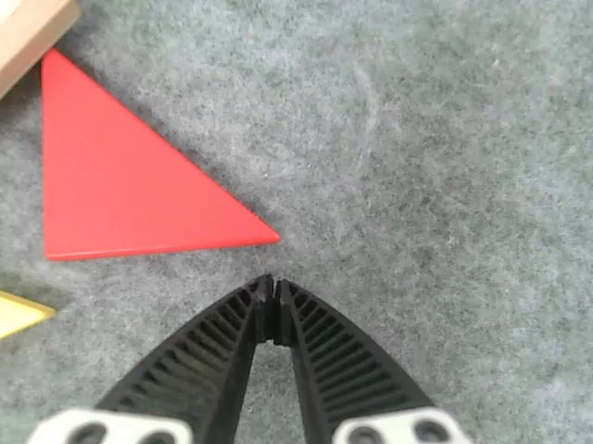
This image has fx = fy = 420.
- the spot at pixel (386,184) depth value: 5.7 inches.
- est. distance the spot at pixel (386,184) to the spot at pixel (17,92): 4.9 inches.
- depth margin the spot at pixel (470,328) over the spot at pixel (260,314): 1.2 inches.
